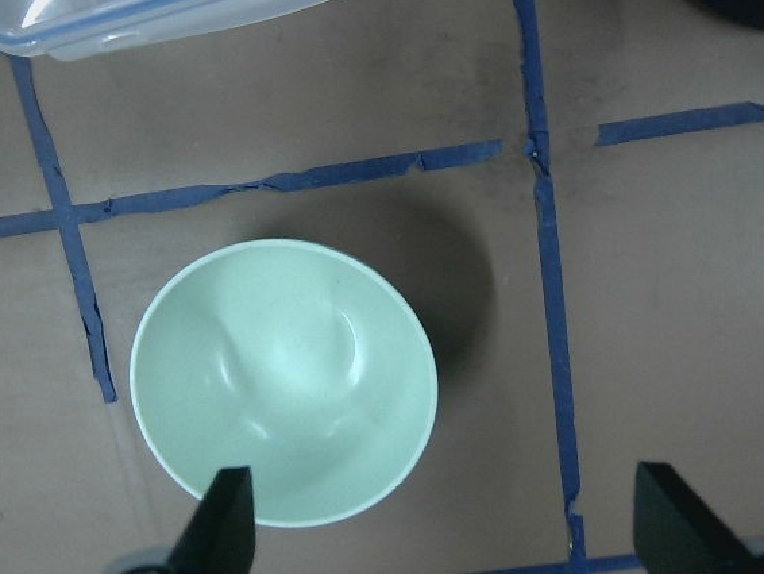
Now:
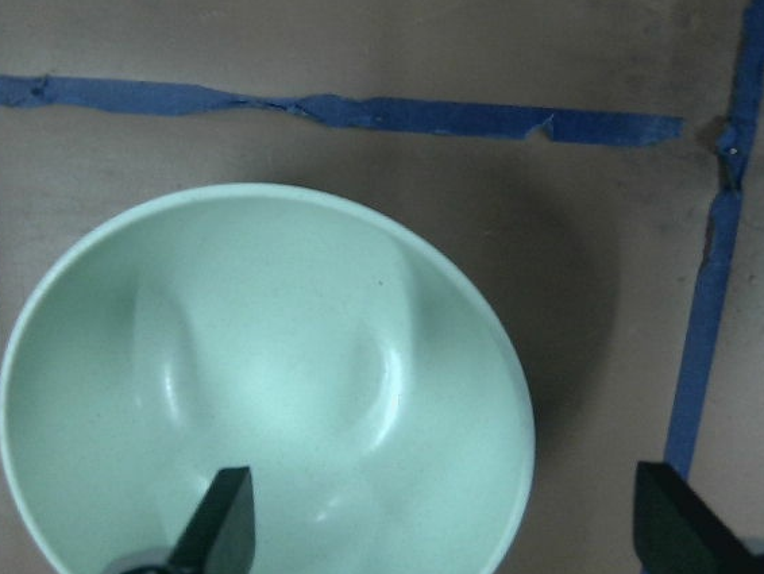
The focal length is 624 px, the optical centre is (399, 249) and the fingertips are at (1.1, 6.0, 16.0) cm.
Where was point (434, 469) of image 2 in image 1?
[394, 388]
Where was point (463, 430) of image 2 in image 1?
[404, 360]
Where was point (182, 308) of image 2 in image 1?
[222, 323]
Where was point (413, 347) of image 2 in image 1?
[367, 319]
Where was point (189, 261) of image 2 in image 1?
[220, 293]
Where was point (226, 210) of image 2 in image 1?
[233, 258]
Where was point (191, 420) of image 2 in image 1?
[243, 392]
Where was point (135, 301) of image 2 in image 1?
[194, 325]
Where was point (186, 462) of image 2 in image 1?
[246, 418]
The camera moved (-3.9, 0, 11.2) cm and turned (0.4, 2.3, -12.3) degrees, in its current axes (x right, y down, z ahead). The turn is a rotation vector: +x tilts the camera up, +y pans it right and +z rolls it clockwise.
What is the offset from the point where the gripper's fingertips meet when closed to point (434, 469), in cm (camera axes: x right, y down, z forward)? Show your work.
Same point in image 1: (394, 388)
Lens distortion: small
Without the rotation = (394, 388) rotated by (-0.4, -2.3, 12.3) degrees = (339, 386)
Disparity in x = 339 - 434 = -95 px
Pixels from centre = 339 - 399 = -60 px
Depth = (focal length * move right - pixels from centre * move ahead) / disparity = (624 * (-3.9) - (-60) * 11.2) / (-95) = (-2433.6 - (-672)) / (-95) = -1761.6 / (-95) = 18.5 cm
Right of the camera = (x - centre x) * depth / focal length = (434 - 399) * 18.5 / 624 = 1.0 cm
Down from the camera = (y - centre y) * depth / focal length = (469 - 249) * 18.5 / 624 = 6.5 cm
Offset = (right, down, depth) - fingertips = (1.0, 6.5, 18.5) - (1.1, 6.0, 16.0) = (-0.1, 0.5, 2.5) cm
If I closed now, would that point be between the fingertips? no
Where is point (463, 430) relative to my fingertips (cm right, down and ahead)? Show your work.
Same point in image 1: (404, 360)
Lens distortion: small
Without the rotation = (404, 360) rotated by (-0.4, -2.3, 12.3) degrees = (355, 360)
Disparity in x = 355 - 463 = -108 px
Pixels from centre = 355 - 399 = -44 px
Depth = (focal length * move right - pixels from centre * move ahead) / disparity = (624 * (-3.9) - (-44) * 11.2) / (-108) = (-2433.6 - (-492.8)) / (-108) = -1940.8 / (-108) = 18.0 cm
Right of the camera = (x - centre x) * depth / focal length = (463 - 399) * 18.0 / 624 = 1.8 cm
Down from the camera = (y - centre y) * depth / focal length = (430 - 249) * 18.0 / 624 = 5.2 cm
Offset = (right, down, depth) - fingertips = (1.8, 5.2, 18.0) - (1.1, 6.0, 16.0) = (0.7, -0.8, 2.0) cm
If I closed now, would that point be between the fingertips? no
